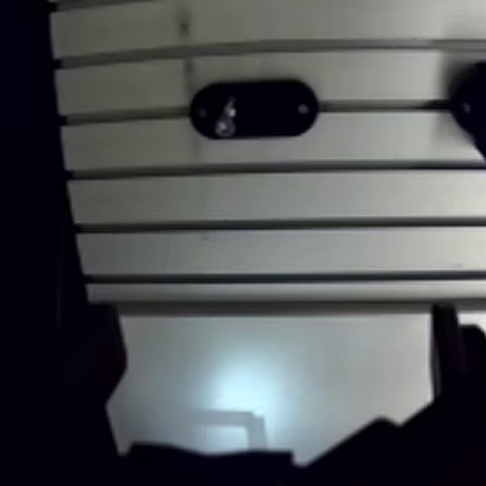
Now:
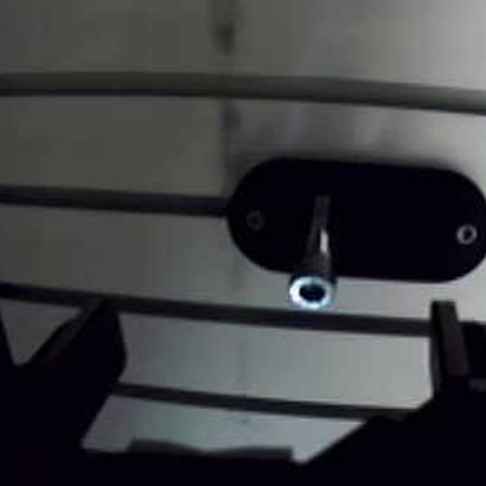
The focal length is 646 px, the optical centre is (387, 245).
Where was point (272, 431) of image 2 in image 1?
[222, 242]
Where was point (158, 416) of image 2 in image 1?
[157, 242]
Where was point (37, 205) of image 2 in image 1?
[93, 123]
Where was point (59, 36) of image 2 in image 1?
[104, 34]
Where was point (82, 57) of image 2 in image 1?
[117, 44]
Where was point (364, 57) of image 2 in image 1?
[249, 30]
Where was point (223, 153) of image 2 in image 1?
[186, 84]
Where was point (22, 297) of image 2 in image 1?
[82, 178]
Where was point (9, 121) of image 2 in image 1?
[78, 79]
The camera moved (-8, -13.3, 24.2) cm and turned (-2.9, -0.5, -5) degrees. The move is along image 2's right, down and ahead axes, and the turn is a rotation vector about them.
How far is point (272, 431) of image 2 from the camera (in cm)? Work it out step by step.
Match in image 1: (222, 242)
Lens distortion: too large to triangulate
Depth ~ 30.4 cm
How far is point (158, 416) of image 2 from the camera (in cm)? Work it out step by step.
Match in image 1: (157, 242)
Lens distortion: too large to triangulate
Depth ~ 30.1 cm
